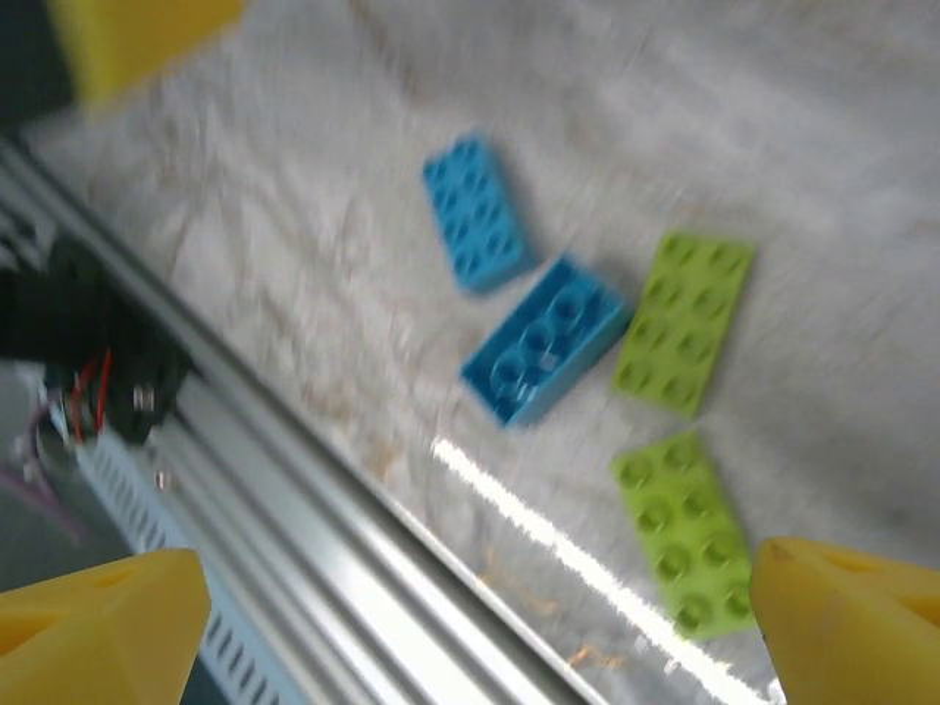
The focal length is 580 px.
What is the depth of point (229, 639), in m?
0.299
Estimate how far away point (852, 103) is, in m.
0.193
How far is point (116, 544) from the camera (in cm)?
35.9
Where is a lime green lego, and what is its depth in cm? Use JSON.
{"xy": [693, 542], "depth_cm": 18.9}
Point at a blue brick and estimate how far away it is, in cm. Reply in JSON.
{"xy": [569, 319], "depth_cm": 21.3}
